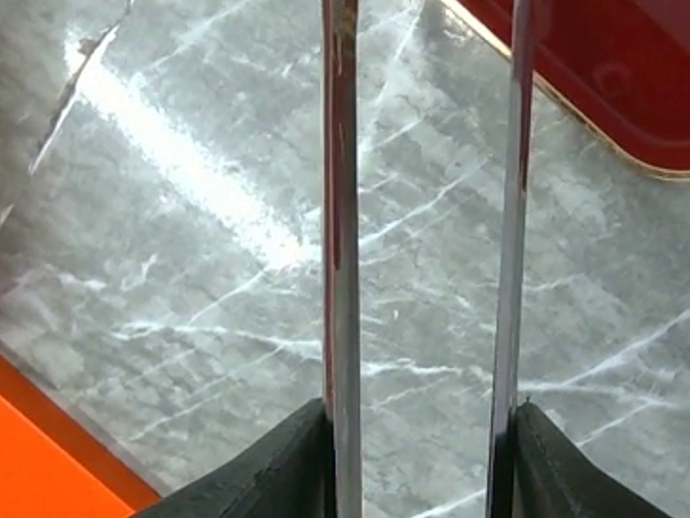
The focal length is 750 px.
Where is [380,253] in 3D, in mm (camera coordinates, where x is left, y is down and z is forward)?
(-12, -2, 254)

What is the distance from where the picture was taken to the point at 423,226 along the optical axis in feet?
0.814

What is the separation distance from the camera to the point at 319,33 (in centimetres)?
24.6

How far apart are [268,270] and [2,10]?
0.409 feet

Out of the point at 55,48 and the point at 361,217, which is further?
the point at 55,48

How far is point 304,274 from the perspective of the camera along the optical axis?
26.3cm

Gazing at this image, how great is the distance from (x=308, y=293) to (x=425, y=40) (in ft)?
0.303

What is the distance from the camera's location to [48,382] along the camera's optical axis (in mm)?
302

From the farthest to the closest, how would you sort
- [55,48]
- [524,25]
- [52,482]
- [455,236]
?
[52,482] > [55,48] > [455,236] > [524,25]

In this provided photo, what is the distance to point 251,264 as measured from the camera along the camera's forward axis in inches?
10.57

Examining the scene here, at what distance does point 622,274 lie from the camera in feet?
0.760

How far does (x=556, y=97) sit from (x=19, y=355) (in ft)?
0.729

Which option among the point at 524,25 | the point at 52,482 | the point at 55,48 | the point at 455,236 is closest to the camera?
the point at 524,25

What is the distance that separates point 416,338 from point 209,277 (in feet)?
0.252

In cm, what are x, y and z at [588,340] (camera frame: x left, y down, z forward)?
(-8.1, 2.7, 23.9)

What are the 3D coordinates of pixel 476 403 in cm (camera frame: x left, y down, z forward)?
(-4.6, 5.0, 25.4)

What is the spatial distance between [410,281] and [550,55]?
0.278 ft

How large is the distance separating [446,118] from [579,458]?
0.154 meters

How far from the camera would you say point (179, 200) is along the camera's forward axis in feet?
0.891

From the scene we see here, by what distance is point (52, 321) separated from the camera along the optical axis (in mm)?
296

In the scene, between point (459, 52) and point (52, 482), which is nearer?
point (459, 52)

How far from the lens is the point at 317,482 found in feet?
0.419

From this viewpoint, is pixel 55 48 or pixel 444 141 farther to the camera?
pixel 55 48
